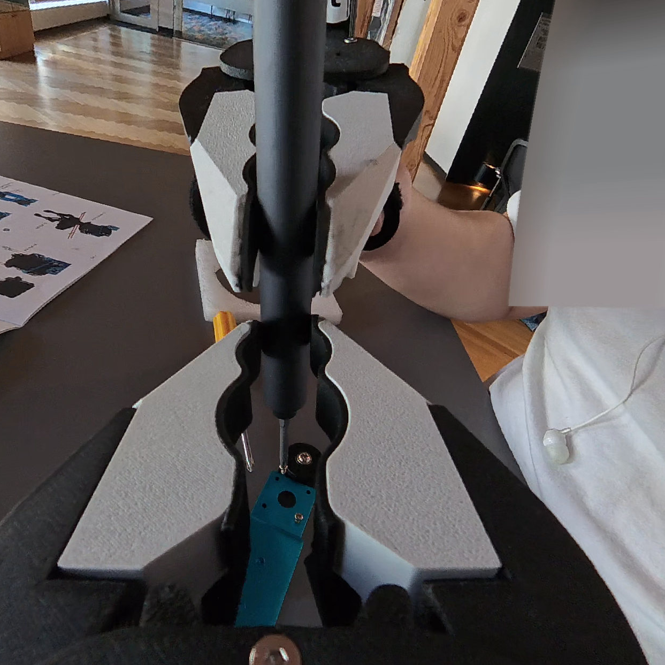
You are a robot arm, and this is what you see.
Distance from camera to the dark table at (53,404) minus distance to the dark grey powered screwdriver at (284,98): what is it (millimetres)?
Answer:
The dark table at (53,404) sits 137 millimeters further back.
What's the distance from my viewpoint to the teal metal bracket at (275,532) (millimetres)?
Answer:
It's 164 millimeters away.
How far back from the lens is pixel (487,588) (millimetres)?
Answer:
It's 62 millimeters away.
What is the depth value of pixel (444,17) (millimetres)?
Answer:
2183 millimeters, roughly.
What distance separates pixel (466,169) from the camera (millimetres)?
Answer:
Somewhere near 5075 millimeters.
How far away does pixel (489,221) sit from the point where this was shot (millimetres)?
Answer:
Estimated at 401 millimeters.
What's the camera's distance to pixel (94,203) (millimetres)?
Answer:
It's about 448 millimeters away.
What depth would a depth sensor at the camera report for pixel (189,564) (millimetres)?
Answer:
It's 63 millimeters away.
